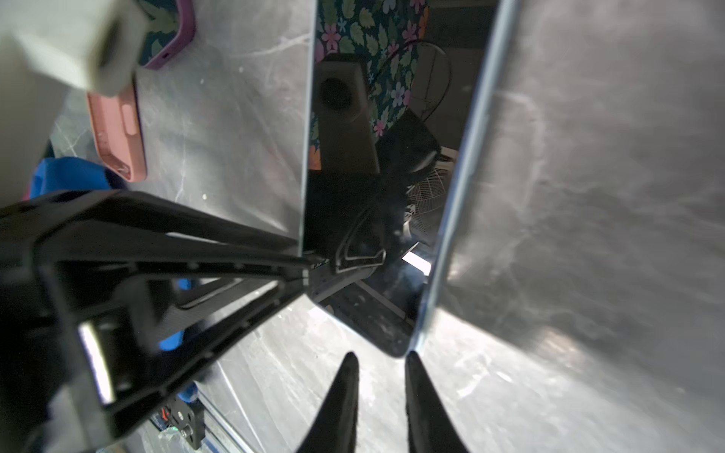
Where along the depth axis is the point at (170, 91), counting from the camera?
I'd estimate 187 mm.
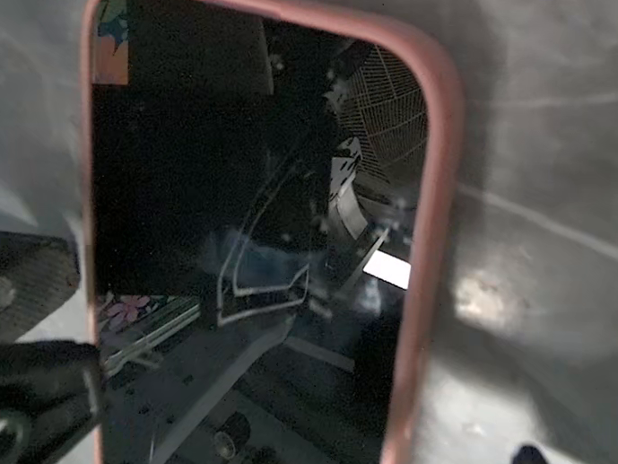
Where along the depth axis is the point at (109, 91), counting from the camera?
I'd estimate 121 mm.
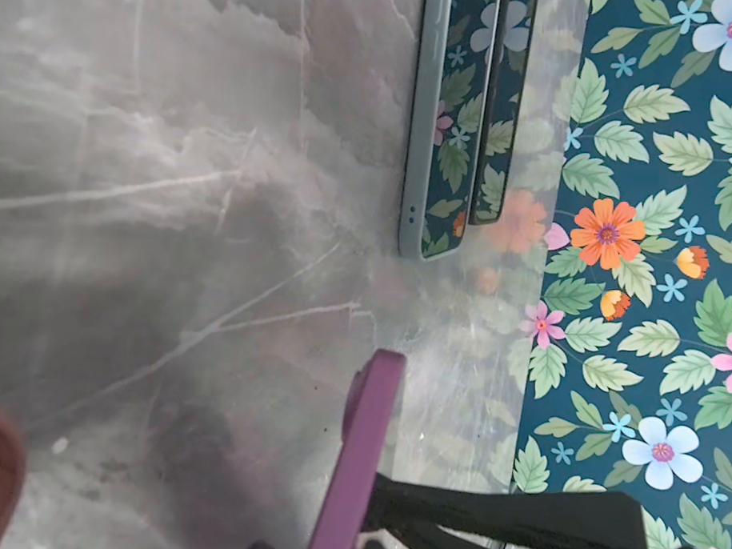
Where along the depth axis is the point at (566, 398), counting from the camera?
I'd estimate 788 mm.
